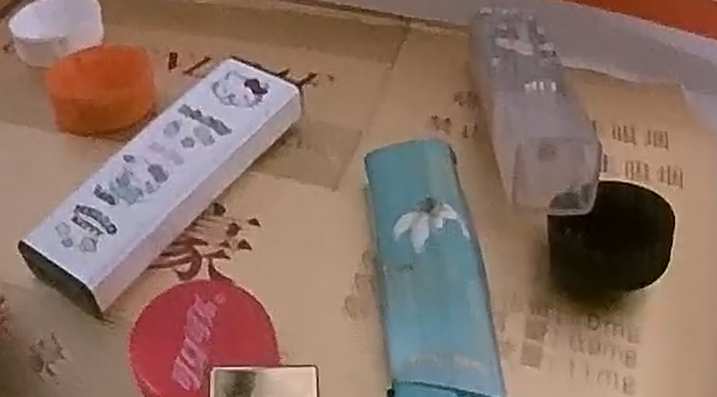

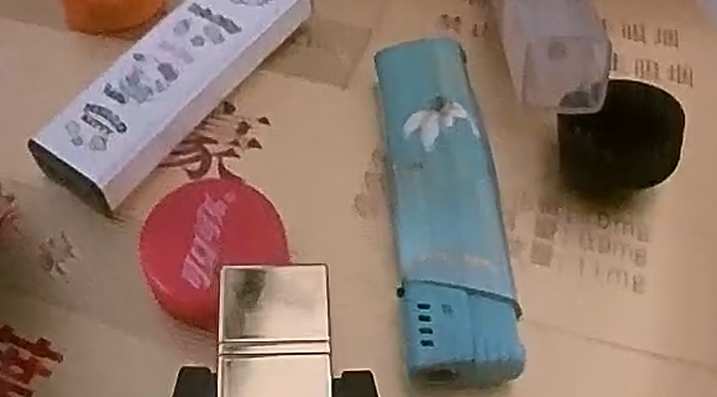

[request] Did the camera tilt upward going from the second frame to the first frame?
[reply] Yes.
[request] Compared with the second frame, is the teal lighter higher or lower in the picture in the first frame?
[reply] Lower.
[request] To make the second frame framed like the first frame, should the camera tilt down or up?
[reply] Up.
